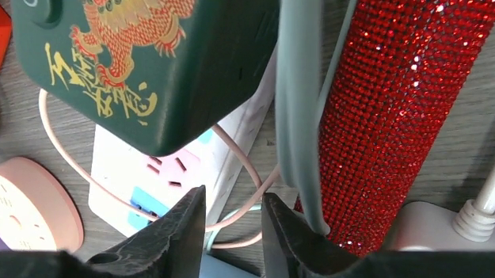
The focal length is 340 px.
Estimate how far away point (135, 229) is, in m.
0.210
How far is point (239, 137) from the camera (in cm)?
14.9
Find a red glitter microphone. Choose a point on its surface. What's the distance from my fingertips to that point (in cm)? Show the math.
Where the fingertips would meet: at (232, 199), depth ~ 14.9 cm
Red glitter microphone: at (425, 17), depth ~ 9.3 cm
Forward = object depth - fingertip depth = 9.3 - 14.9 = -5.6 cm
Right of the fingertips ~ 5.4 cm
Down from the fingertips ~ -5.6 cm
Straight-line distance = sqrt(forward**2 + right**2 + down**2) = sqrt((-5.6)**2 + 5.4**2 + (-5.6)**2) = 9.6 cm
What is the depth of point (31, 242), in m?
0.295
